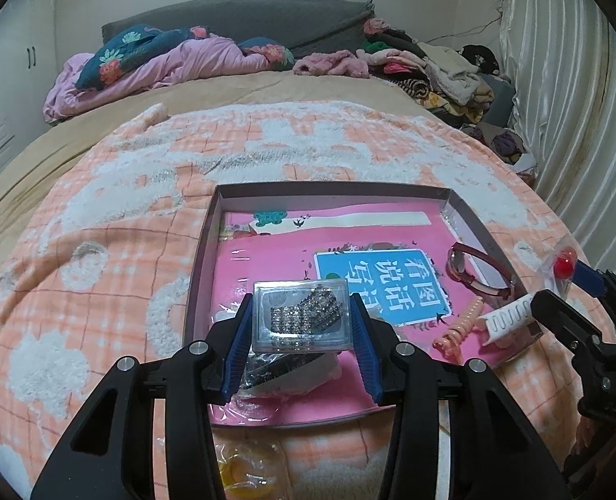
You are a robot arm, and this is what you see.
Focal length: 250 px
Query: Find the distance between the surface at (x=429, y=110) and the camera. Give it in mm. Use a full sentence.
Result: From where the picture was taken, the surface at (x=429, y=110) is about 1281 mm away.
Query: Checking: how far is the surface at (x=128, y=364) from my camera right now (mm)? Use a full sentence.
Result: The surface at (x=128, y=364) lies at roughly 60 mm from the camera.
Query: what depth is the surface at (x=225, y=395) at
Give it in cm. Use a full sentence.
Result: The surface at (x=225, y=395) appears at a camera distance of 6.3 cm.
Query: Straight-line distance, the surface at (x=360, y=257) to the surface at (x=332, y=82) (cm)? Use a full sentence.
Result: The estimated distance from the surface at (x=332, y=82) to the surface at (x=360, y=257) is 101.7 cm.
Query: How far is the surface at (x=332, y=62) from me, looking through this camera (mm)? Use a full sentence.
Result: Relative to the camera, the surface at (x=332, y=62) sits at a depth of 1100 mm.
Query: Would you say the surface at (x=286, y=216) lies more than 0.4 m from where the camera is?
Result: no
